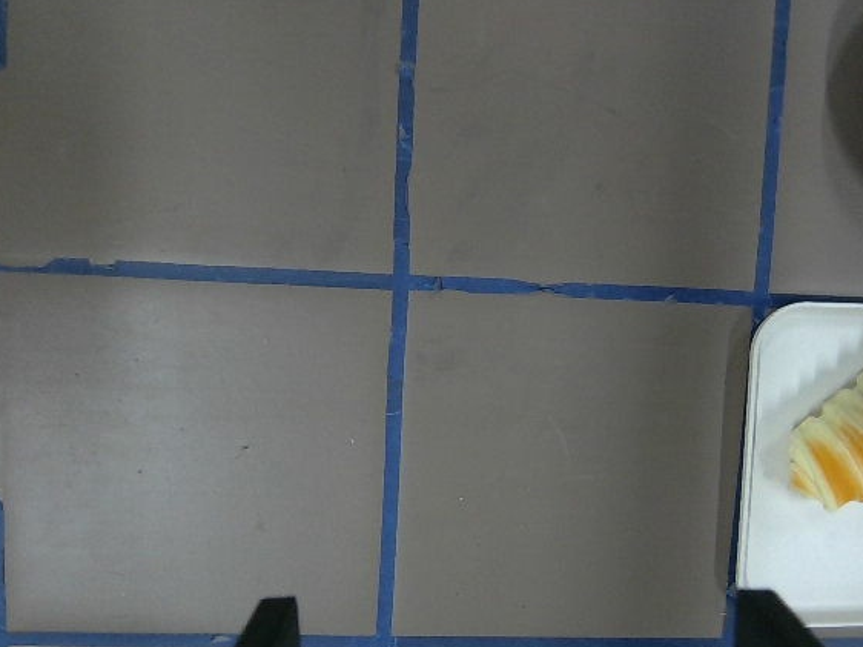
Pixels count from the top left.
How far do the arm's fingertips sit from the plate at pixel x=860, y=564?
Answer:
0.43m
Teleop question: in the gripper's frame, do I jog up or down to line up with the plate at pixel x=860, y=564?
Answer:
down
